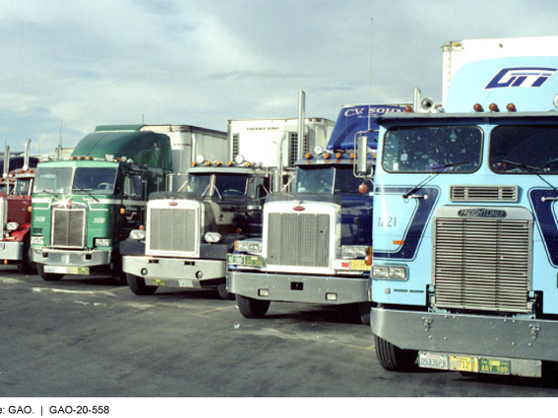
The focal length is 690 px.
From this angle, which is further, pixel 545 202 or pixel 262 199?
pixel 262 199

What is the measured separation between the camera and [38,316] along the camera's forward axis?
36.7 feet

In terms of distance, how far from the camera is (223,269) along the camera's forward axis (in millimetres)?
12550

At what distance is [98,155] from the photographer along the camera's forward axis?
56.7ft

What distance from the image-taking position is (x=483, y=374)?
780 centimetres

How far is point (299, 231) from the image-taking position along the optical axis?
413 inches

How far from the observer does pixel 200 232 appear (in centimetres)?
1273

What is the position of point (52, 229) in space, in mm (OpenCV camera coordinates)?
(-4960, 453, 15257)

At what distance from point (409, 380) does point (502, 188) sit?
7.42 feet

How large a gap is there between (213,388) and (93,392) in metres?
1.14

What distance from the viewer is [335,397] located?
6.57m

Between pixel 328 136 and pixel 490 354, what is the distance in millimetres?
11021

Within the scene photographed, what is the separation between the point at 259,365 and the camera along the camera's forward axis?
26.0ft

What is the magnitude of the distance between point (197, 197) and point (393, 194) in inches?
251

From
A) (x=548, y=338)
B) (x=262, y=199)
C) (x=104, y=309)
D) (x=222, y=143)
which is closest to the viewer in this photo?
(x=548, y=338)

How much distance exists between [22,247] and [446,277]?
1246cm

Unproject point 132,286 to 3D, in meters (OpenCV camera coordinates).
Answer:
(-2.90, 1.54, 13.76)

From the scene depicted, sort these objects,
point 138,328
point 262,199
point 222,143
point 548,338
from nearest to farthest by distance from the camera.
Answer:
point 548,338
point 138,328
point 262,199
point 222,143

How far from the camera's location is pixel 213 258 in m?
12.6

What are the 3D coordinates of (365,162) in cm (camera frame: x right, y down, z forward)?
(96, -51, 765)

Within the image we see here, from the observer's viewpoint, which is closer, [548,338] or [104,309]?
[548,338]

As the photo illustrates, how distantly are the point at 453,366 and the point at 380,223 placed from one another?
160 cm
